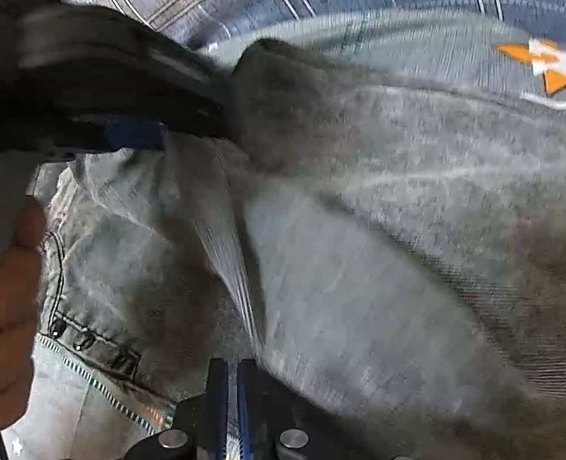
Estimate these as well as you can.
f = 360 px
<question>Can you tell how far the spot at pixel [137, 262] is from the camera?</question>
<answer>18.6 cm</answer>
<question>Check whether the spot at pixel [377, 311] lies at a greater depth than the spot at pixel [261, 419].</question>
<answer>Yes</answer>
<question>How far does the camera sit from the pants at pixel [425, 283]?</question>
<answer>12.3 cm</answer>
<question>Work out which of the spot at pixel [379, 364] and the spot at pixel [69, 448] is closer to the camera.</question>
<answer>The spot at pixel [379, 364]</answer>
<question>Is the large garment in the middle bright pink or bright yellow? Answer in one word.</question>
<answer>Grey</answer>
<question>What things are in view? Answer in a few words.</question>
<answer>Denim clothes, gripper fingers, a dark device, a hand</answer>
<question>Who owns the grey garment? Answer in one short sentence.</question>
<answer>The photo can't show who owns it.</answer>
